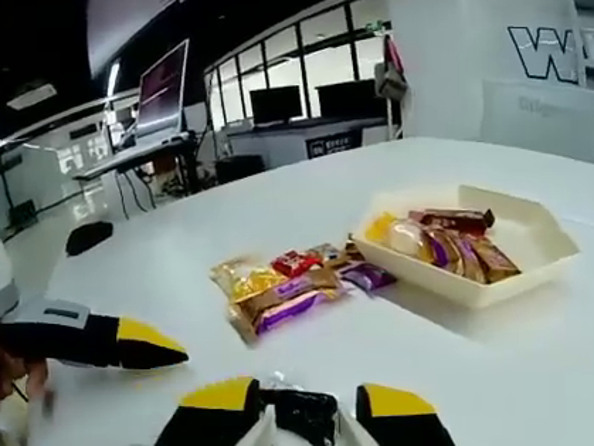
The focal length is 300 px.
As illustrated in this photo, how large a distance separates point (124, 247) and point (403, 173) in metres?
0.501

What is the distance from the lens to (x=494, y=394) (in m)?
0.112

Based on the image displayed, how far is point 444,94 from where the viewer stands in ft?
7.188

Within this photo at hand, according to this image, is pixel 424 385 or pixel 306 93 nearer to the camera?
pixel 424 385

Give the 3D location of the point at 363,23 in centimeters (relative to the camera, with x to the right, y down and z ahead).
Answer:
(82.2, -256.3, 313.3)

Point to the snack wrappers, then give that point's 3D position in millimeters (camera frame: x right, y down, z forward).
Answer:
[287, 290], at (-7, 47, 207)

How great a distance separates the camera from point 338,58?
11.913 feet

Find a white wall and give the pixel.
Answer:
(542, 41)

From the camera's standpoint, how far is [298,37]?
3928mm

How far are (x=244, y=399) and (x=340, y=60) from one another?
13.894 feet

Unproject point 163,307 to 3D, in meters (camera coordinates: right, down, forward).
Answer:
(-0.119, 0.073, 0.238)

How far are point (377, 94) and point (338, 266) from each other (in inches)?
101.21

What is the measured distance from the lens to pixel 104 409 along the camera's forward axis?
0.133 metres

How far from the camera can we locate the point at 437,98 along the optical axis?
2.241 m

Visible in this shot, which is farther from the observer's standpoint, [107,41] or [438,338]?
[107,41]

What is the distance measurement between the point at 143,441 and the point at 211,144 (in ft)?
16.561

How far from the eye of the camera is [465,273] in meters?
0.179

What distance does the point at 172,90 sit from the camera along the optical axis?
64.8cm

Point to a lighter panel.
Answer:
[538,118]

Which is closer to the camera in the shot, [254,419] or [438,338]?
[254,419]
